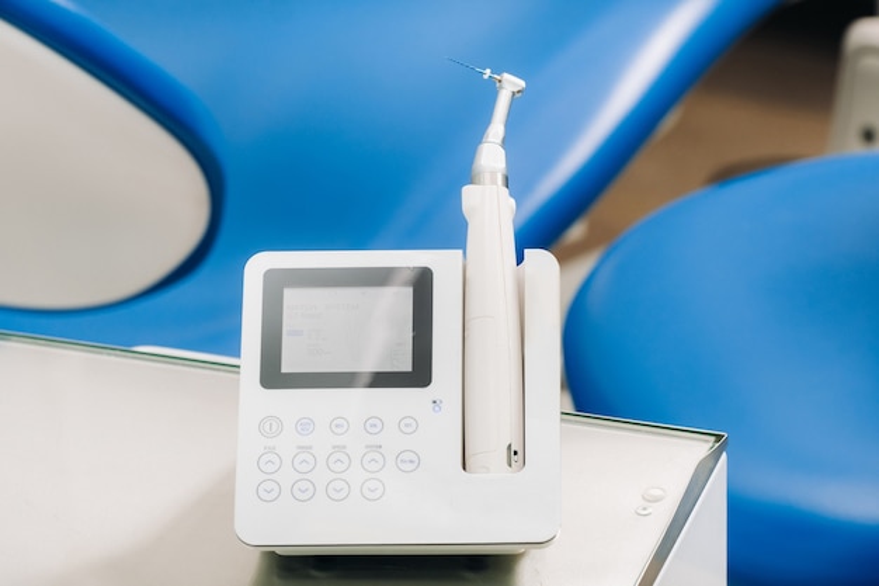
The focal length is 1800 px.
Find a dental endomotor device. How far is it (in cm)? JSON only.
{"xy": [403, 388], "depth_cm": 87.1}
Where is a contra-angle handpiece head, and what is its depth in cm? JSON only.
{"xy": [494, 131], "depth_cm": 90.6}
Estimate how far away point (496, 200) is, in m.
0.880
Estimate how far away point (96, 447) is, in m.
0.988
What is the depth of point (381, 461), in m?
0.862
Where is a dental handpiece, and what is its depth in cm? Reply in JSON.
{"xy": [493, 305], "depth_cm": 86.3}
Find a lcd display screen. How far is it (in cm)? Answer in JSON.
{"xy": [347, 328], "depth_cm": 87.8}
